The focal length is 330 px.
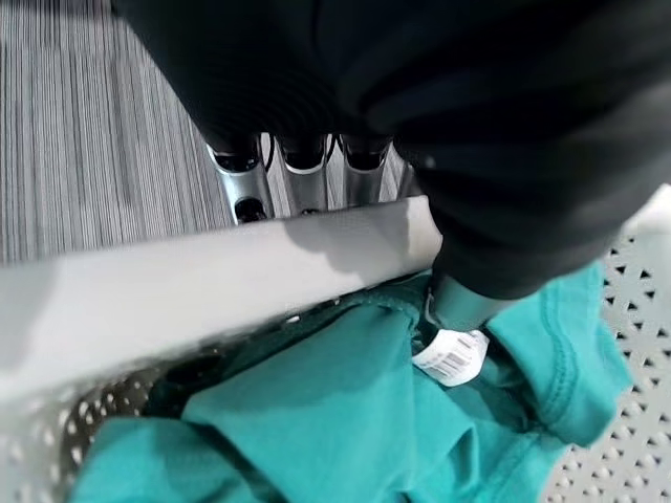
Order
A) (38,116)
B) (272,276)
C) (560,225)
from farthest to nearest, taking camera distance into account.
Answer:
1. (38,116)
2. (272,276)
3. (560,225)

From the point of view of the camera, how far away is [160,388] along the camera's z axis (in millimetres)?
90

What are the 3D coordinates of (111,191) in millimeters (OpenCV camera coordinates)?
(-402, -139, 575)

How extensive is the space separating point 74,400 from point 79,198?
629 mm

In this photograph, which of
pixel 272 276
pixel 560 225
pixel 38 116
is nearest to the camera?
pixel 560 225

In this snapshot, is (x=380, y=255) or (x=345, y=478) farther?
(x=380, y=255)

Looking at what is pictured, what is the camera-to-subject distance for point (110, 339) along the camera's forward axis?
2.69 inches

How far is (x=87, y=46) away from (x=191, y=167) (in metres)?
0.28

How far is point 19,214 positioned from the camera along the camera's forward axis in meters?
0.51

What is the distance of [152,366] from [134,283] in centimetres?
2.2

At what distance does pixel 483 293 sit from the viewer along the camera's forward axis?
0.296 ft

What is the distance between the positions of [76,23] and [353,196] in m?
0.80

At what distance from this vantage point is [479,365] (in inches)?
4.83

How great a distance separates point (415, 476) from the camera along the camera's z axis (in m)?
0.10

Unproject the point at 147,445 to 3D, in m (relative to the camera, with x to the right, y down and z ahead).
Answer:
(-0.043, 0.039, 0.073)

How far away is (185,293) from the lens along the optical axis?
0.245 ft

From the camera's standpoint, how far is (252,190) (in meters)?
0.12

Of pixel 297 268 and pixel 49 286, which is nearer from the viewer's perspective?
pixel 49 286

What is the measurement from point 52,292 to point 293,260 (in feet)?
0.17

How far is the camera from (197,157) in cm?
64.9

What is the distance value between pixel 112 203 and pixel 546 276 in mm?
677

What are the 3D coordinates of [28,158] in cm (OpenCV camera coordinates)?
(-51.1, -18.4, 53.3)

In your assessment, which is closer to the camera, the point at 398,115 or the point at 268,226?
the point at 398,115
